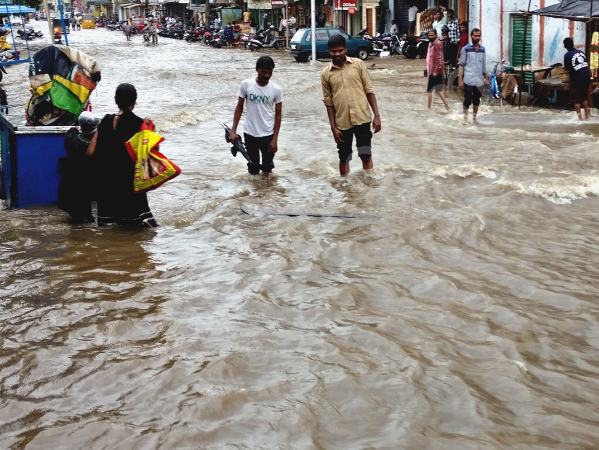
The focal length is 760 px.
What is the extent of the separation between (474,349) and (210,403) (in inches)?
57.5

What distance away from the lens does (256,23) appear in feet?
171

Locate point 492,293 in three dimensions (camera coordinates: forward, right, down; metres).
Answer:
(4.89, 1.24, 0.44)

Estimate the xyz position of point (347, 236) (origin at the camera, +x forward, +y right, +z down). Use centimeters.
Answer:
(627, 40, 10)

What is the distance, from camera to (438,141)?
11045 mm

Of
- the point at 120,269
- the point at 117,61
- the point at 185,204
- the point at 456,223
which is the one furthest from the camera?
the point at 117,61

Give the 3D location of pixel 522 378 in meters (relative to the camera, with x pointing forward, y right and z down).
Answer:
(3.73, 1.10, 0.75)

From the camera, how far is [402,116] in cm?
1390

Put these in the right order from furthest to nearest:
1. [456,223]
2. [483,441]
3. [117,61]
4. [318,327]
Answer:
[117,61]
[456,223]
[318,327]
[483,441]

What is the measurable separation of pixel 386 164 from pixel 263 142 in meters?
2.11

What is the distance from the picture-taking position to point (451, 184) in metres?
8.16

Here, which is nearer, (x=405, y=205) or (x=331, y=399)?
(x=331, y=399)

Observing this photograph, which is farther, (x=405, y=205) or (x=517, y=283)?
(x=405, y=205)

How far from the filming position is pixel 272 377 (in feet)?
12.5

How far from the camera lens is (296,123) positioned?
540 inches

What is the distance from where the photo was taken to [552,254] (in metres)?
5.69

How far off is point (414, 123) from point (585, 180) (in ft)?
17.8

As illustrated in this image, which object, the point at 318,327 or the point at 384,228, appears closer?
the point at 318,327

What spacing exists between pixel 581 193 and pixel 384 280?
3237 millimetres

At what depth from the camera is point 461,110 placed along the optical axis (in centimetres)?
1430

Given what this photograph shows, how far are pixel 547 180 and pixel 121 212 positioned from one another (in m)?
4.44

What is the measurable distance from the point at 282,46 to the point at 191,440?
3791 cm

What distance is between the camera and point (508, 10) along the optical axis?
17.3m
